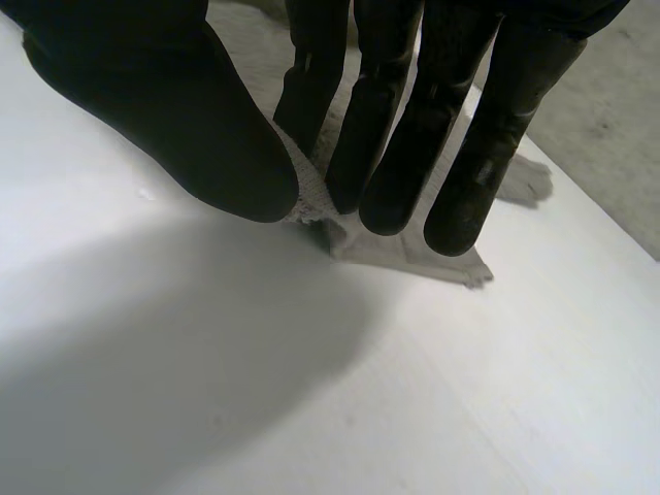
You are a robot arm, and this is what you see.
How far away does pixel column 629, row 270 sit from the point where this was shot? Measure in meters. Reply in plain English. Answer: That's 0.473 m.
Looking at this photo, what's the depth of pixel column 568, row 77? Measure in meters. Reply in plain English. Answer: It's 0.578 m away.
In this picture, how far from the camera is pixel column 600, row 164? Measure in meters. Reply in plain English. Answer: Depth: 0.579 m.
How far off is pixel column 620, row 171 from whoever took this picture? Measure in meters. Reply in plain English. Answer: Pixel column 620, row 171 sits about 0.567 m away.
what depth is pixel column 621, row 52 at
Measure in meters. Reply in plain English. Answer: It's roughly 0.536 m from the lens.
